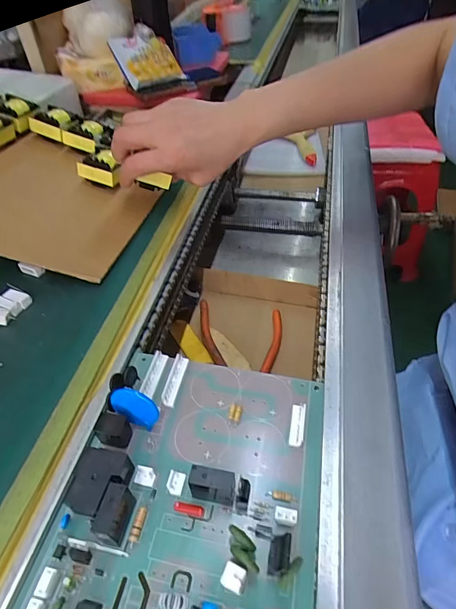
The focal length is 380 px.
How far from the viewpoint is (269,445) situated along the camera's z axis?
9.41 inches

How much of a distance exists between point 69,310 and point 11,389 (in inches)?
3.03

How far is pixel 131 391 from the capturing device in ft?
0.761

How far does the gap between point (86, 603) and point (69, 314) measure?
0.651 ft

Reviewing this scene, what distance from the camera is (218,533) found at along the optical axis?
20.6 cm

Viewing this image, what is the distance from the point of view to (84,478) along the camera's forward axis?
21.1 cm

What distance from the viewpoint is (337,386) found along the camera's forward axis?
0.259m

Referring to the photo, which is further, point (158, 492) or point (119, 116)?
point (119, 116)

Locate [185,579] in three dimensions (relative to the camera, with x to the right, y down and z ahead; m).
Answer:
(-0.022, 0.141, 0.193)

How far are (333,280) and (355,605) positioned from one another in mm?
230

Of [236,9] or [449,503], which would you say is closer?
[449,503]

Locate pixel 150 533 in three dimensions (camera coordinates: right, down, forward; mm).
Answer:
(-43, 126, 208)

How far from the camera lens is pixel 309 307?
17.83 inches

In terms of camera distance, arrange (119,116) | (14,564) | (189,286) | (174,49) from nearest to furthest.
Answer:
1. (14,564)
2. (189,286)
3. (119,116)
4. (174,49)

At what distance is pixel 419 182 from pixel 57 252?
121.2 centimetres

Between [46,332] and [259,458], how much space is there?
0.195 metres

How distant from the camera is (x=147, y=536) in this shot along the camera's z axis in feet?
0.679

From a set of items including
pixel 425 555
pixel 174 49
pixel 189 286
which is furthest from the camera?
pixel 174 49

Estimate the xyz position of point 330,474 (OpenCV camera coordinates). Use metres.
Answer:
(0.060, 0.099, 0.219)

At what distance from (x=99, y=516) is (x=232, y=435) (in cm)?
9.0

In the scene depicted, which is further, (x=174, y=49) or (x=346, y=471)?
(x=174, y=49)

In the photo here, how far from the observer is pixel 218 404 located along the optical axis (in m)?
0.261

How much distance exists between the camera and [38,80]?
658 millimetres
